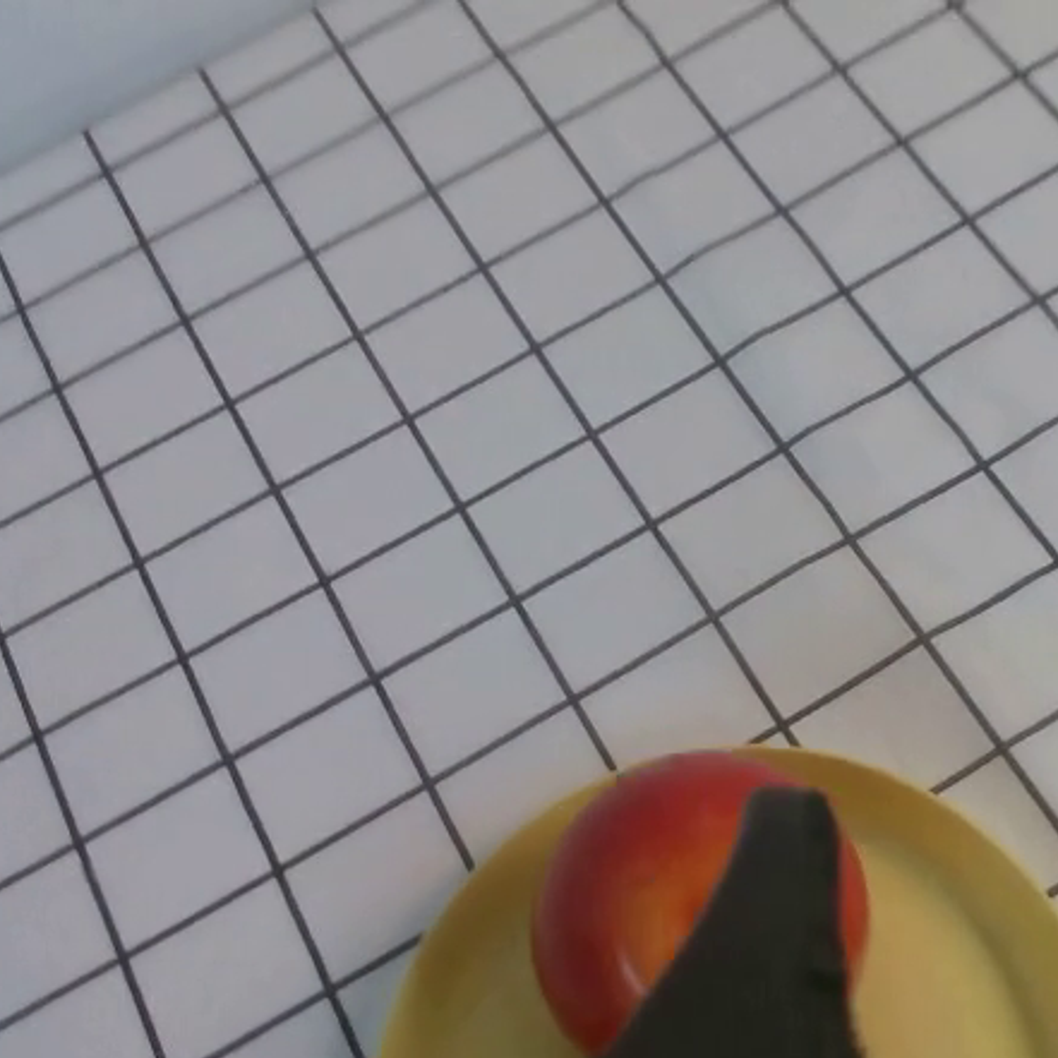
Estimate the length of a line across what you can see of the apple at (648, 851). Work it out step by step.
Real size ≈ 7.1 cm
Opposite edges: (544, 998), (720, 752)
Size in pixels = √((720 − 544)² + (998 − 752)²) = 302 px
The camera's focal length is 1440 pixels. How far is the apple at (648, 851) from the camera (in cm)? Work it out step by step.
Depth = focal length × real size / size in pixels = 1440 × 7.1 / 302 = 33.9 cm
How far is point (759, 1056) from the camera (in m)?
0.079
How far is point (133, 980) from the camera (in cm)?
42.1
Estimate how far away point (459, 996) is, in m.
0.390
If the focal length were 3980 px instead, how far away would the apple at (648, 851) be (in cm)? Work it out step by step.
Depth = focal length × real size / size in pixels = 3980 × 7.1 / 302 = 93.6 cm
